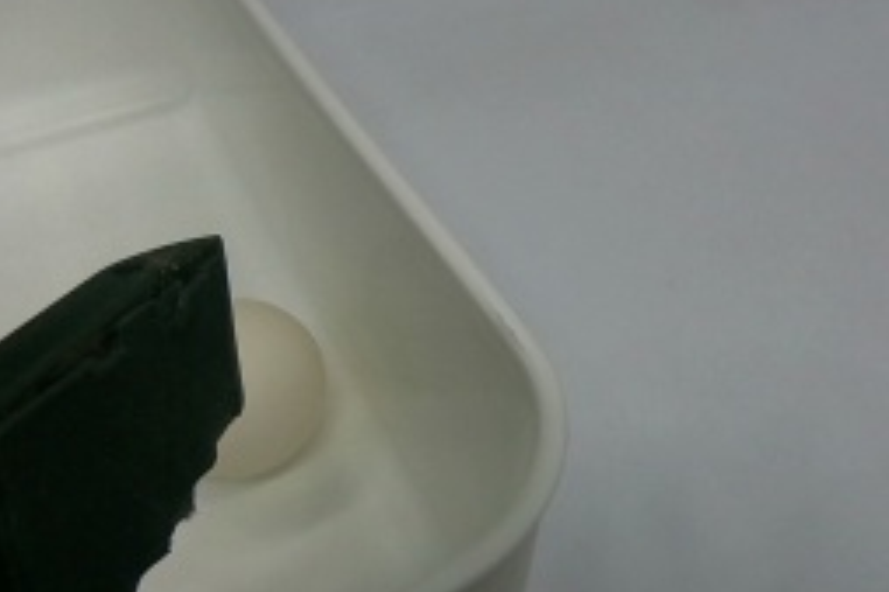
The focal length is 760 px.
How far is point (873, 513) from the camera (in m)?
0.181
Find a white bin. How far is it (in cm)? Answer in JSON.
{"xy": [68, 113], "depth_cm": 27.6}
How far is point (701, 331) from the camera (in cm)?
22.0
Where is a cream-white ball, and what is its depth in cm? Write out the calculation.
Location: (285, 376)
Endpoints: (263, 474), (286, 314)
Apparent size = sqrt((286 - 263)**2 + (474 - 314)**2) = 162 px
True size ~ 3.8 cm
Distance from the camera = focal length * true size / apparent size = 760 * 3.8 / 162 = 17.8 cm
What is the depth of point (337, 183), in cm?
14.1
